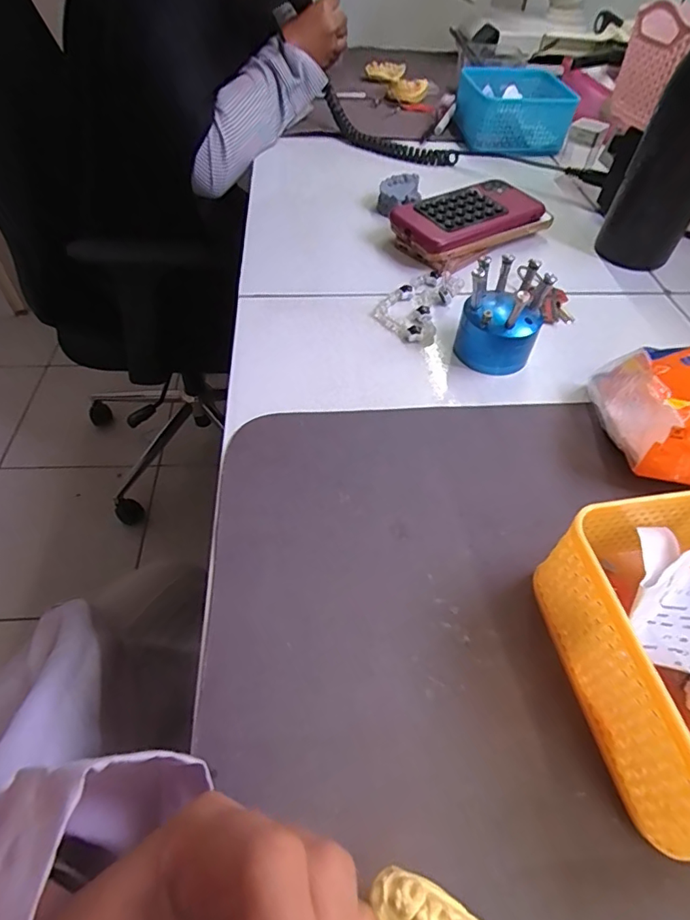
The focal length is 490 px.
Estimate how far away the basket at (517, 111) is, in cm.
67.4
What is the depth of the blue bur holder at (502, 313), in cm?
37.0
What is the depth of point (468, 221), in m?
0.476
